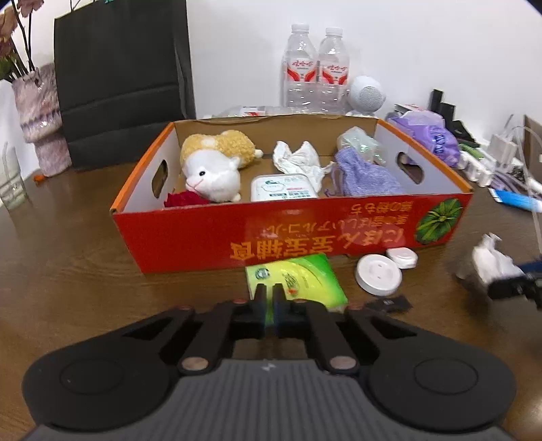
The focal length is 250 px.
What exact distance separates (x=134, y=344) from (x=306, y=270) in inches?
5.68

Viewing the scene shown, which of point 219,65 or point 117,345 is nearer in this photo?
point 117,345

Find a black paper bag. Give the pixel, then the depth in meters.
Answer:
(122, 78), 0.306 meters

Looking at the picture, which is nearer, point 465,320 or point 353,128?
point 465,320

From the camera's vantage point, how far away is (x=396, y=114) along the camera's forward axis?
0.473m

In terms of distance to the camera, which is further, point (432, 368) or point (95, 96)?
point (95, 96)

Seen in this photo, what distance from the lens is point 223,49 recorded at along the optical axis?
0.396 meters

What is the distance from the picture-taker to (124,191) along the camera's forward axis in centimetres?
18.1

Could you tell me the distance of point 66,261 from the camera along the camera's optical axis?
21.3 cm

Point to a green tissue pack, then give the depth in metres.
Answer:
[305,275], 0.185 metres

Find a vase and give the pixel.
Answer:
(41, 119)

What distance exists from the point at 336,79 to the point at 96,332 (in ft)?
1.678

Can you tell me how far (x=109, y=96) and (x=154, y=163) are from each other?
21.9 cm

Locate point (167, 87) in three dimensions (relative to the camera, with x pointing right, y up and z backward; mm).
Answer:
(-161, 219, -331)

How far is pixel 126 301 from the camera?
0.184 meters

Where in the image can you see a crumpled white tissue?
[488,261]

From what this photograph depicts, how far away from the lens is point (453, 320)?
0.164 meters

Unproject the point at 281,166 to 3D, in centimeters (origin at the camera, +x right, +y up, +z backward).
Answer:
(1.5, 7.6, -31.1)

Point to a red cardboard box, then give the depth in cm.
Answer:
(305, 231), 19.1 cm

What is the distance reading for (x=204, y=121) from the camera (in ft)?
1.098

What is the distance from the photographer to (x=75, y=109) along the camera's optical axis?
31.6 cm

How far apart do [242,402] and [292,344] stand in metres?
0.126
